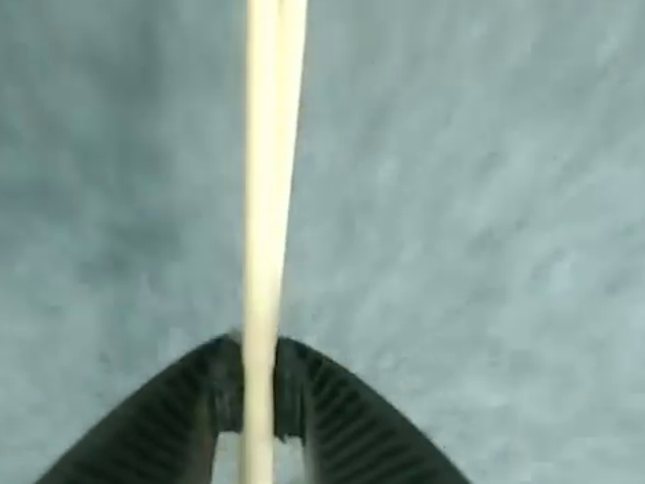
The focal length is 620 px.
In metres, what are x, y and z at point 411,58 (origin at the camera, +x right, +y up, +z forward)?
(0.022, 0.046, 0.155)

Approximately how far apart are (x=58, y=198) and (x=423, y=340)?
103 millimetres

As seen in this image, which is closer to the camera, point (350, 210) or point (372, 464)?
point (372, 464)

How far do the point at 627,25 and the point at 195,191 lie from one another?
116 millimetres

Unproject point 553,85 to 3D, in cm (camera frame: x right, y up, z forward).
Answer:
(5.8, 3.9, 15.8)

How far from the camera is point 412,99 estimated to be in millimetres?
157

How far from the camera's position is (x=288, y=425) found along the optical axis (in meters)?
0.12

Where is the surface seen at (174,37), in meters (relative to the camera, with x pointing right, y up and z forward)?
(-0.036, 0.050, 0.151)

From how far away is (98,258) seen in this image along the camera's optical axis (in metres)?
0.16

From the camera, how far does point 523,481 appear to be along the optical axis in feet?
0.58

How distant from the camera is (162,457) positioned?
0.306ft

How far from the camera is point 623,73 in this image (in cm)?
15.8

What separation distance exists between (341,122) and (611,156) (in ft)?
0.23

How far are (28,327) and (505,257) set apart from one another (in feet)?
0.42

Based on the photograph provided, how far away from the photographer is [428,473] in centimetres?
9.1

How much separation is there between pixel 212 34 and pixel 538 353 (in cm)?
12.0

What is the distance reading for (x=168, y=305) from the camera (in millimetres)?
163

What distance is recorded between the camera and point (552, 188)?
163 millimetres

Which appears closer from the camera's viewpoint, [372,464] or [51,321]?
[372,464]

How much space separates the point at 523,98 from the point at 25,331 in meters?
0.14
